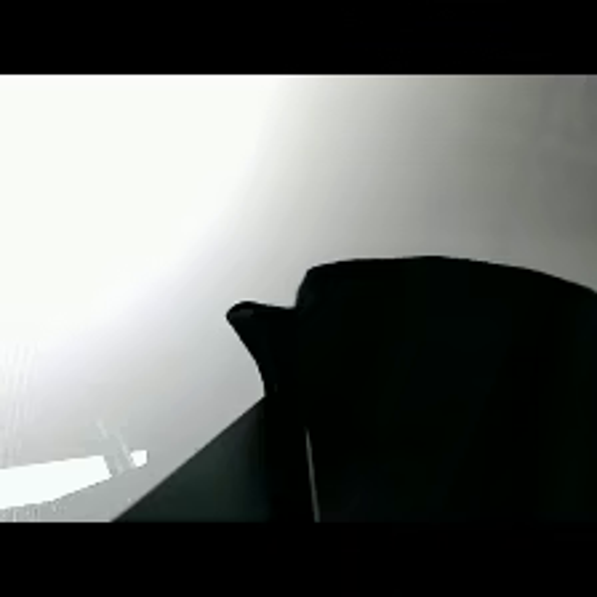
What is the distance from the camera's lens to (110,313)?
0.132 metres
